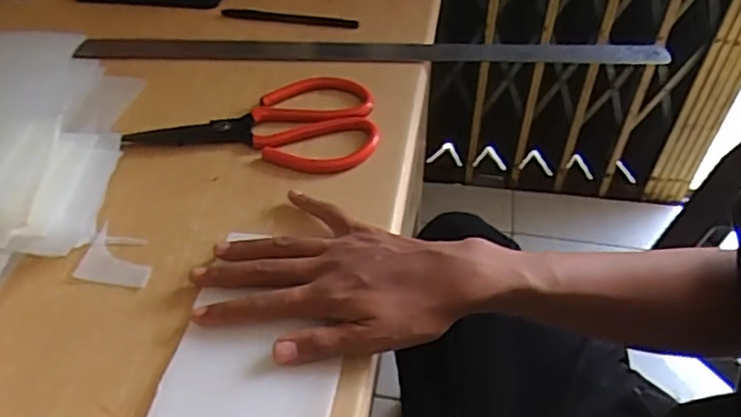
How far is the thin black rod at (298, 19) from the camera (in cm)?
65.8
